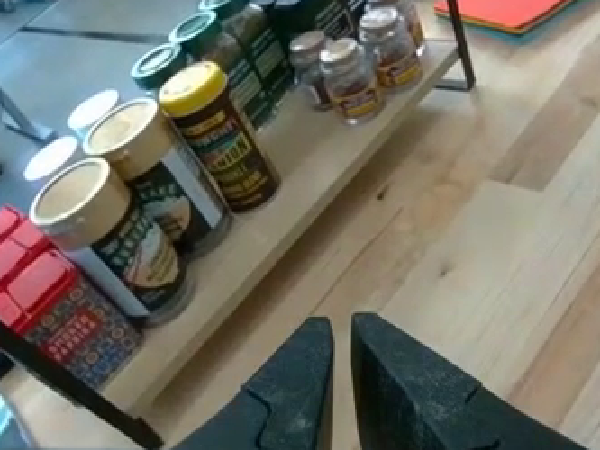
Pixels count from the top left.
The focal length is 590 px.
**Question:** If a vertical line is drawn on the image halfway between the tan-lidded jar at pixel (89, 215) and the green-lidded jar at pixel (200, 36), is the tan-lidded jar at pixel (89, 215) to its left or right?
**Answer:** left

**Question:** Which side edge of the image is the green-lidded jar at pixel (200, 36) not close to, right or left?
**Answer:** right

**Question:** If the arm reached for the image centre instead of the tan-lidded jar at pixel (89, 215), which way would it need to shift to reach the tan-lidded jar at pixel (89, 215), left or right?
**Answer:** left

